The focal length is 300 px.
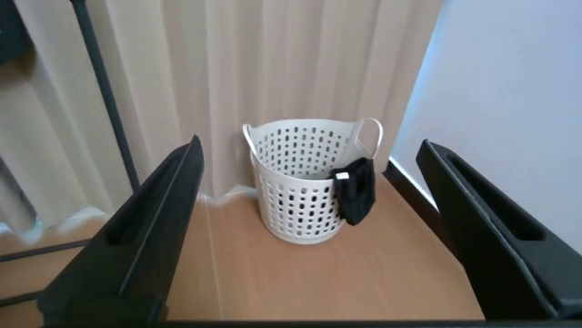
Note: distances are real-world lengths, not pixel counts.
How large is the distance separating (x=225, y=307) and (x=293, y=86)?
75.0cm

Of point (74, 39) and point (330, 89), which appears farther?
point (330, 89)

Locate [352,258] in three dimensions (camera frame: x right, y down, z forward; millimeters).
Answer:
(218, 330, 1045)

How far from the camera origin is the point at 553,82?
0.73 meters

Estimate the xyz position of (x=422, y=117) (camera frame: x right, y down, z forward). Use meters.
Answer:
(0.515, -0.182, 1.159)

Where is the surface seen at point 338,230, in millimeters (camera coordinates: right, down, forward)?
(186, 253, 1143)

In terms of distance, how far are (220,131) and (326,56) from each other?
443 millimetres

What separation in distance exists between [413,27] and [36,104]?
3.905 feet

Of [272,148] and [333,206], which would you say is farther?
[272,148]

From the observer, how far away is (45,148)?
2.962ft

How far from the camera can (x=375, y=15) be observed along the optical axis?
94.9cm

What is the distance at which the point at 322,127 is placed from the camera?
3.826 feet

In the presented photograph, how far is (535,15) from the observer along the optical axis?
0.75m

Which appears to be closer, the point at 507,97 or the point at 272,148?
the point at 507,97

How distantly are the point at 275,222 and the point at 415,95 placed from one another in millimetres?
735

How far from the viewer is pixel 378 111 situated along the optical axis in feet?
3.92

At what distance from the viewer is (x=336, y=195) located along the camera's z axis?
34.54 inches

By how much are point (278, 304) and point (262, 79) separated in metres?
0.70

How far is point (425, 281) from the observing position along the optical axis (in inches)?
38.92

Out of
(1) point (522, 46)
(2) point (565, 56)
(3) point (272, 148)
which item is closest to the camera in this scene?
(2) point (565, 56)

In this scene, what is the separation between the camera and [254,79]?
97.4 centimetres

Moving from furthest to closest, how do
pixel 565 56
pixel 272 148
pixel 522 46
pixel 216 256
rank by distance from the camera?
pixel 272 148 > pixel 216 256 > pixel 522 46 > pixel 565 56

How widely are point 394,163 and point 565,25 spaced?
0.76 metres
